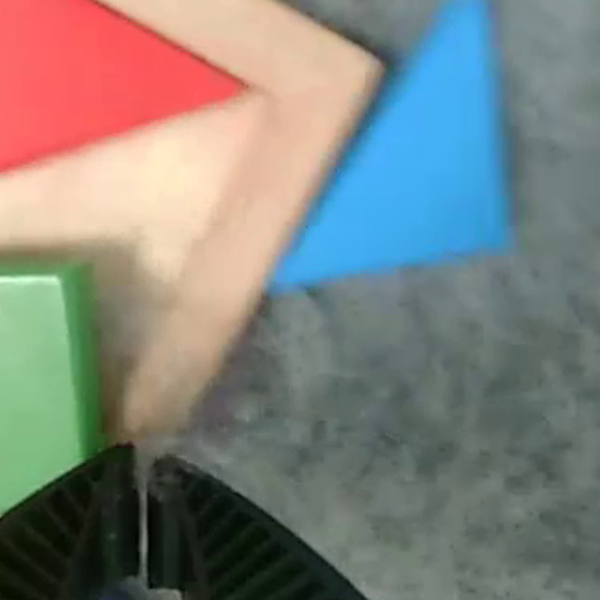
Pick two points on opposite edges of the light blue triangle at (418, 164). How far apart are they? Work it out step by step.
Actual size ≈ 2.4 cm
Edges: (361, 130), (510, 219)
Apparent size = √((510 - 361)² + (219 - 130)²) = 174 px
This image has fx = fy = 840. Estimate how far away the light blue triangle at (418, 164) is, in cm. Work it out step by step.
Depth = focal length · actual size / apparent size = 840 · 2.4 / 174 = 11.6 cm
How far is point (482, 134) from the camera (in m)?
0.111
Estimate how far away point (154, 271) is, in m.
0.123
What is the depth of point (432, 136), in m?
0.111
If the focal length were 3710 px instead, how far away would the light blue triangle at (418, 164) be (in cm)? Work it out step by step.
Depth = focal length · actual size / apparent size = 3710 · 2.4 / 174 = 51.2 cm
